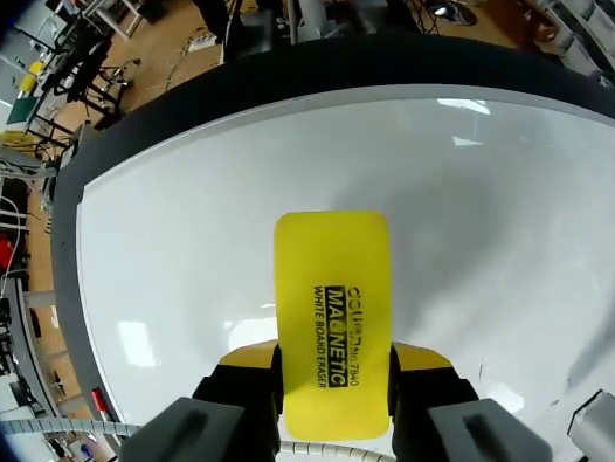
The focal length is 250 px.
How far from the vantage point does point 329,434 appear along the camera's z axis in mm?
80

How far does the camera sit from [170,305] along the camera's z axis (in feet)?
0.623

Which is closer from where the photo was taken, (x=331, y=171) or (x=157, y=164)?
(x=331, y=171)

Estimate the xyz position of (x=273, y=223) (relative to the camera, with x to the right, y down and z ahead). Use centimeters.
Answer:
(-2.5, -0.5, 17.7)

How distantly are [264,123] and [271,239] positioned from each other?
9.4 cm

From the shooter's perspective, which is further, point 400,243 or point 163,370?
point 163,370

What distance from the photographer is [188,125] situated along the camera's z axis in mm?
207

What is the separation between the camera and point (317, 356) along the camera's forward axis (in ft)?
0.285

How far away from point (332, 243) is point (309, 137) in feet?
0.373

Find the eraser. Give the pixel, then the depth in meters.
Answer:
(332, 315), 0.089 meters

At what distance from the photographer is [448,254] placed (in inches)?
5.94

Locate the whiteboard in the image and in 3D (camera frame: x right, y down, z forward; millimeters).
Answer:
(166,245), at (-127, 11, 195)

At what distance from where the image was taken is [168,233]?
195mm

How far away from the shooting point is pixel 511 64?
150 mm

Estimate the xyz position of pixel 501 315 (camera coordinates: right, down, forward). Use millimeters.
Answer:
(146, 64, 137)

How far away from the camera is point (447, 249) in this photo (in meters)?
0.151

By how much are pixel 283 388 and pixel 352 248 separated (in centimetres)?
6.4

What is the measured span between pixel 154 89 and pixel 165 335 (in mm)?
1770
